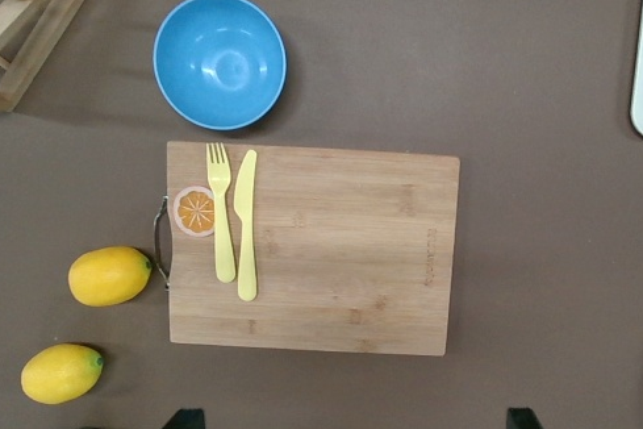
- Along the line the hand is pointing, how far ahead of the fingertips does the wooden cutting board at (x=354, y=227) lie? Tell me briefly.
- 42.7 centimeters ahead.
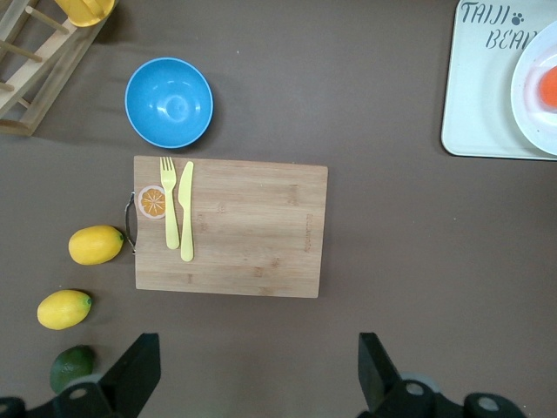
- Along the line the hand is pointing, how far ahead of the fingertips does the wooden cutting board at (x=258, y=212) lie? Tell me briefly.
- 42.7 centimeters ahead.
